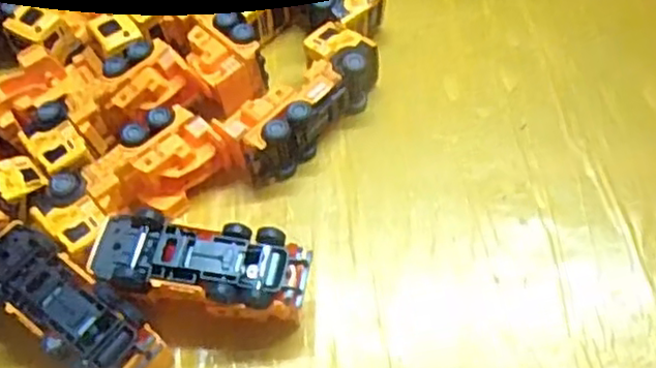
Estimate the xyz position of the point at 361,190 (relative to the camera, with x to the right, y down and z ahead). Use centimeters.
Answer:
(1.9, 0.4, 39.9)

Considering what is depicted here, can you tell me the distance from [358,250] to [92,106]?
0.172 meters

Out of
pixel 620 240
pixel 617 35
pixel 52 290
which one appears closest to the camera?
pixel 52 290

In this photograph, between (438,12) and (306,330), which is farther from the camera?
(438,12)

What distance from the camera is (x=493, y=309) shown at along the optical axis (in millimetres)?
355

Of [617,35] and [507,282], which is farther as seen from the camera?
[617,35]

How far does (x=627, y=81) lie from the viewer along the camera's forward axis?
43.1 cm

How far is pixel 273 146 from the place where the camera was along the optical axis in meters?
0.385

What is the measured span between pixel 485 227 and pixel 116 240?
19.4cm

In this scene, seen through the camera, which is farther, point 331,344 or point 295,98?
point 295,98

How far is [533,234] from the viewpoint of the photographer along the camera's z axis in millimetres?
375

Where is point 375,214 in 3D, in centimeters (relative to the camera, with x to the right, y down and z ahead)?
(2.6, 1.7, 39.0)

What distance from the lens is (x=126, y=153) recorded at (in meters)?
0.379

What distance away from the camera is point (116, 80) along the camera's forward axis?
1.330 ft

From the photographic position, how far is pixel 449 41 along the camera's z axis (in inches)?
18.04

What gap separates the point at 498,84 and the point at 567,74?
0.044m

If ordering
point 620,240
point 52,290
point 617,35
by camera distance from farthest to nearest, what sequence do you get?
point 617,35, point 620,240, point 52,290

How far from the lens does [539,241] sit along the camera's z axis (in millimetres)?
372

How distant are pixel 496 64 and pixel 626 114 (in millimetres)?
84

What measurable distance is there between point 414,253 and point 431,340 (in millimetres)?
49

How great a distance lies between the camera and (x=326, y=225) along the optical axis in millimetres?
388

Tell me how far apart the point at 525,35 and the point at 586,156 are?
10.2 centimetres

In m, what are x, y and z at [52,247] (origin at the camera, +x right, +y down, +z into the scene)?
(-0.137, 0.032, 0.347)
